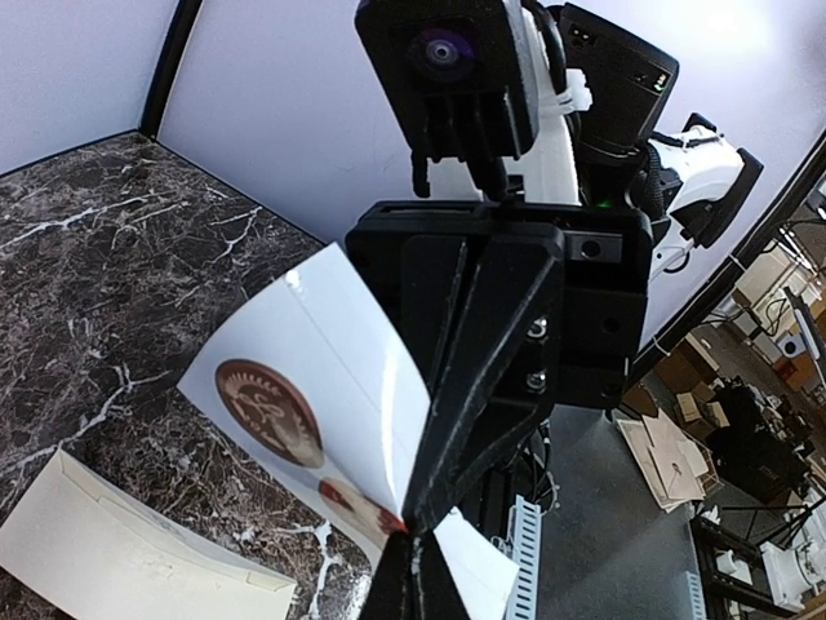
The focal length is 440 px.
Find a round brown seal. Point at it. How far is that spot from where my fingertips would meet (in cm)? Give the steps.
Where the fingertips would meet: at (412, 546), depth: about 9.2 cm
Round brown seal: at (269, 412), depth: about 8.7 cm
Ahead = object depth - fingertip depth = 8.7 - 9.2 = -0.5 cm
Right of the fingertips: about -3.0 cm
Down from the fingertips: about -3.3 cm
Total distance = sqrt(ahead^2 + right^2 + down^2) = sqrt((-0.5)^2 + (-3.0)^2 + (-3.3)^2) = 4.5 cm
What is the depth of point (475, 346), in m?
0.11
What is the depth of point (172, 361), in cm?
39.3
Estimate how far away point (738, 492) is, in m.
2.52
